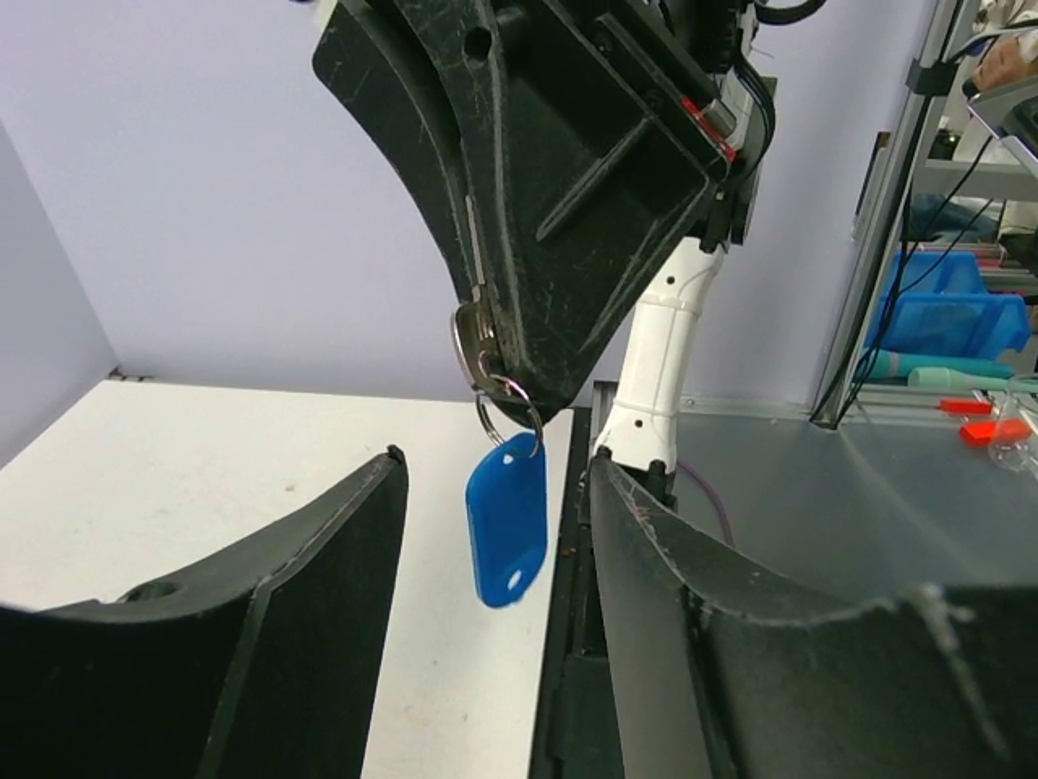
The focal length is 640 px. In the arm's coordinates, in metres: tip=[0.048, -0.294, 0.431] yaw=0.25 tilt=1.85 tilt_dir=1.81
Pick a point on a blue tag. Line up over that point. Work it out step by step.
Blue tag: pixel (506, 494)
Spot straight below the gripper: (494, 470)
Error right in the image ≈ 0.004 m
Error up in the image ≈ -0.022 m
Image right, in the arm's axes = (cos(yaw), sin(yaw)) = (cos(0.25), sin(0.25)) = (0.969, 0.247)
Image up, in the arm's axes = (-sin(yaw), cos(yaw)) = (-0.247, 0.969)
Move = error right × image right + error up × image up = 0.004 × (0.969, 0.247) + (-0.022) × (-0.247, 0.969) = (0.009, -0.020) m
Goal = tip + move = (0.048, -0.294) + (0.009, -0.020) = (0.057, -0.314) m
Length of the move = √(0.009² + (-0.020)²) = 0.022 m
Lined up to begin with (within 0.02 m)? 0.022 ≥ 0.02, so no
